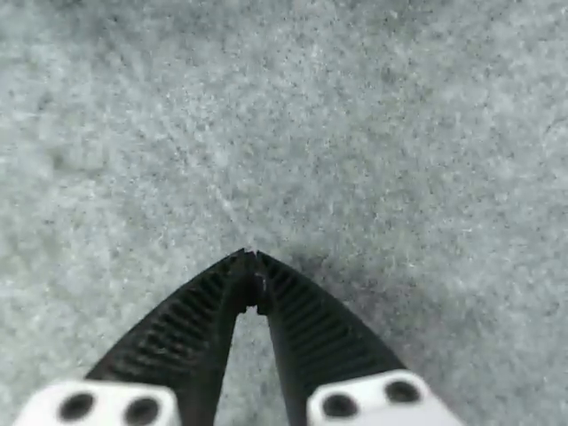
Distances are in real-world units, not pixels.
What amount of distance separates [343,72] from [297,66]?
1.6cm

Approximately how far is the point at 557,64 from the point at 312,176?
9.1 centimetres

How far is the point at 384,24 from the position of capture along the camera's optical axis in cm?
13.8

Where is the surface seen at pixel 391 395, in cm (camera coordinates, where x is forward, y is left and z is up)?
(7.8, -2.2, -3.6)

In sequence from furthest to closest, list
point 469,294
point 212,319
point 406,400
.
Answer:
point 469,294
point 212,319
point 406,400

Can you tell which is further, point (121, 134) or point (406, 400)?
point (121, 134)

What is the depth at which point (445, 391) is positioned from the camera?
0.442 ft

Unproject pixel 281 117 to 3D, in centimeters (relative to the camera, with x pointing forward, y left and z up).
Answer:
(13.8, -0.1, 3.1)

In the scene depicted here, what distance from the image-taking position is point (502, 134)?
0.136 metres

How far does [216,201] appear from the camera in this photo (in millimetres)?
137

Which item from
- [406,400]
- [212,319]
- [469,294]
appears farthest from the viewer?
[469,294]

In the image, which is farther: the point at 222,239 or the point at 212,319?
the point at 222,239

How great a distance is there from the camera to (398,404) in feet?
0.246

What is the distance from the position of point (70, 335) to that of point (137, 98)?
8.3 centimetres

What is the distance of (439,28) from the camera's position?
138mm

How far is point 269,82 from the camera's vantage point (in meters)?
0.138

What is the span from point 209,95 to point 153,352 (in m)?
0.086

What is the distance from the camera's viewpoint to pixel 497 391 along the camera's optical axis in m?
0.134

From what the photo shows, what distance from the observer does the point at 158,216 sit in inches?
5.40

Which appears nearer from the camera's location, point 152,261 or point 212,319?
point 212,319

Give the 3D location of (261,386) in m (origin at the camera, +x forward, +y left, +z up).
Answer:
(0.134, 0.006, -0.059)

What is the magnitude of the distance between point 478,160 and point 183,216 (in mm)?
101

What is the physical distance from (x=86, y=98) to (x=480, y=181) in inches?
5.39
